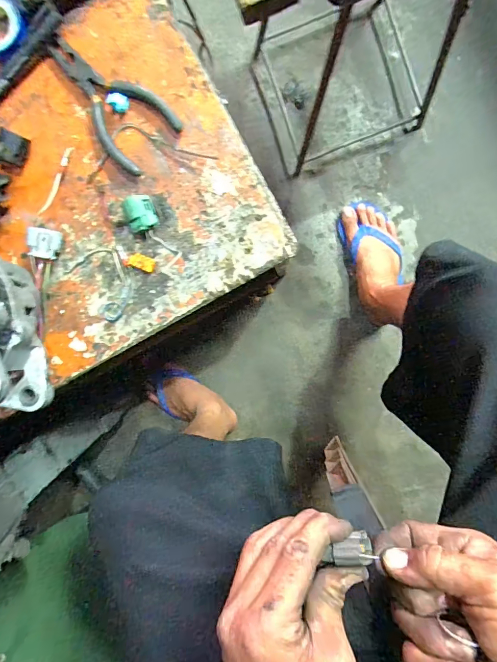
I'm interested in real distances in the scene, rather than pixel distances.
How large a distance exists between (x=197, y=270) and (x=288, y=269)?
1.607ft

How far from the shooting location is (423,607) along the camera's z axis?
234 millimetres

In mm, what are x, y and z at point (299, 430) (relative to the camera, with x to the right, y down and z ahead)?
(117, 226, 882)

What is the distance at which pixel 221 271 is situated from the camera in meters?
0.36

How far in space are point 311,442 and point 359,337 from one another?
0.26 meters

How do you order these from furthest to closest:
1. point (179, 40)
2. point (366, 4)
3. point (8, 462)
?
point (366, 4)
point (8, 462)
point (179, 40)

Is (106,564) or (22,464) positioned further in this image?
(106,564)

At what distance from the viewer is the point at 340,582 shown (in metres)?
0.25

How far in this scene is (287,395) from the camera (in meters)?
0.88

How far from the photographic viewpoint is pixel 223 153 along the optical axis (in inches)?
13.75

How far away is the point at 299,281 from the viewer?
837 mm

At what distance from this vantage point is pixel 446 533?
26.2cm

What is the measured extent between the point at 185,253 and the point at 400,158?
0.63 metres

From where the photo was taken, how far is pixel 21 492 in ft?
1.65

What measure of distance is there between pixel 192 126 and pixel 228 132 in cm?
3.4

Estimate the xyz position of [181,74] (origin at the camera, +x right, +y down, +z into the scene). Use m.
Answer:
(-0.059, -0.227, 0.343)

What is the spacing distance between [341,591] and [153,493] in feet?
2.56

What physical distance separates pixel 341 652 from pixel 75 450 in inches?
20.94

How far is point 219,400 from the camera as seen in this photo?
2.628 ft

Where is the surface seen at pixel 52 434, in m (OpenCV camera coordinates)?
(-0.302, 0.160, 0.598)

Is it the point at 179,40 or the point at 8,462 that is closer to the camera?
the point at 179,40

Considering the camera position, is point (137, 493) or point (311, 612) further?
point (137, 493)

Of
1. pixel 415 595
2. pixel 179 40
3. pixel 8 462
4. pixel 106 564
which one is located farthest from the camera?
pixel 106 564
